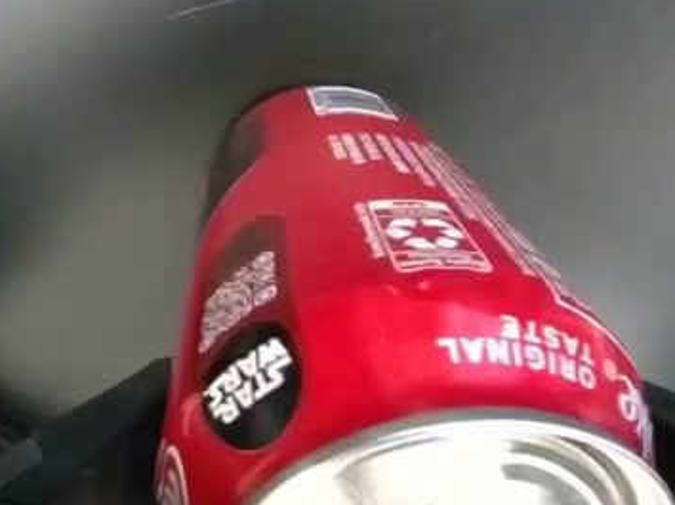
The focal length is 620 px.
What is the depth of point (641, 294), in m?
0.209
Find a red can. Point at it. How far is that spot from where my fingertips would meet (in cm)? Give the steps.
Where the fingertips would meet: pixel (379, 387), depth ≈ 11.0 cm
Red can: pixel (407, 408), depth ≈ 6.1 cm
Ahead = object depth − fingertip depth = 6.1 − 11.0 = -4.9 cm
Right of the fingertips ≈ -0.2 cm
Down from the fingertips ≈ -0.6 cm
Straight-line distance = √(ahead² + right² + down²) = √((-4.9)² + (-0.2)² + (-0.6)²) = 4.9 cm
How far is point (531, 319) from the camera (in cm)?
6.9
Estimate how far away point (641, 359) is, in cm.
22.4
